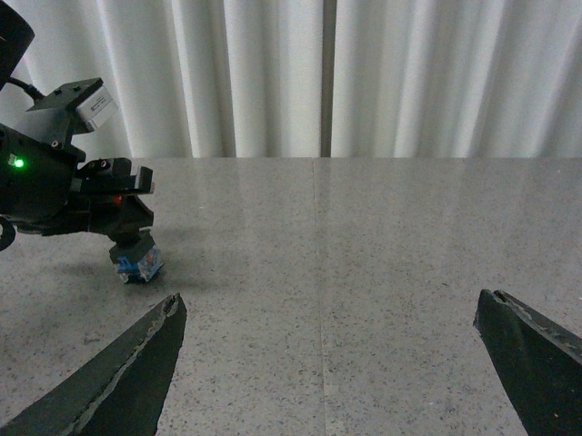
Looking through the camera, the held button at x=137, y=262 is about 32.3 centimeters away.
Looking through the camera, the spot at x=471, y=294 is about 34.0 centimeters away.
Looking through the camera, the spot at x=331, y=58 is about 60.9 centimeters away.
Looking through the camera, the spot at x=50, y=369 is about 27.3 centimeters away.
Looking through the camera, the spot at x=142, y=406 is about 7.7 centimeters away.
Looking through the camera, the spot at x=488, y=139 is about 69.0 centimeters away.
